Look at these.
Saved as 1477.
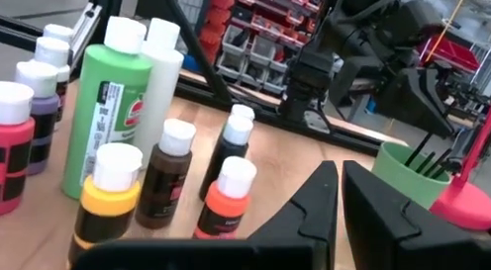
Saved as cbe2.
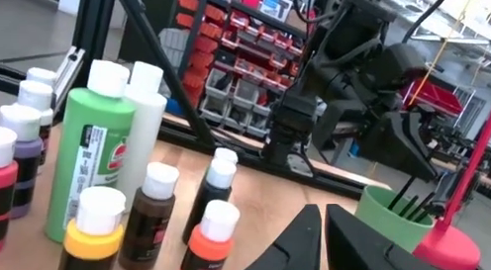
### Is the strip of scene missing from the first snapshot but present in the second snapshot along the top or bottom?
top

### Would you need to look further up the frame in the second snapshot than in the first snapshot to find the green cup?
no

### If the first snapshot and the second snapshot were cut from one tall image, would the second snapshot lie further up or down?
up

